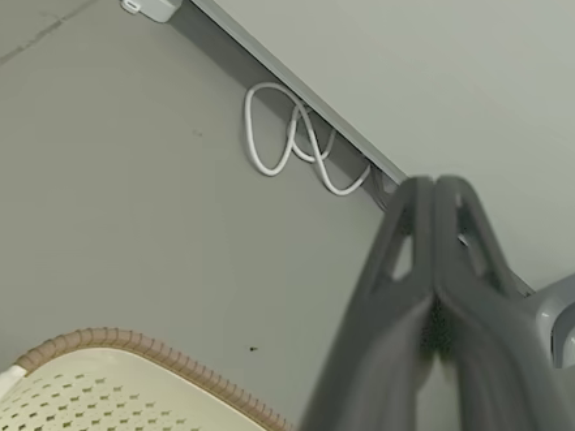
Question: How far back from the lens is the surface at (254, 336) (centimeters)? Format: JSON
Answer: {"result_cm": 68.6}

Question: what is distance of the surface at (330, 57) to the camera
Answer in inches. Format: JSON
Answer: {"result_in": 30.1}

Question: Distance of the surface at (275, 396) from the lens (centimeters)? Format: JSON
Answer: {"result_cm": 66.9}

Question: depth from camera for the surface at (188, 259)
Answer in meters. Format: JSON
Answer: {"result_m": 0.679}

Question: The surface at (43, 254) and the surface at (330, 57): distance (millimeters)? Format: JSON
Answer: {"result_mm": 371}

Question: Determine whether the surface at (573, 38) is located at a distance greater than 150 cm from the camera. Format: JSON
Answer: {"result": false}

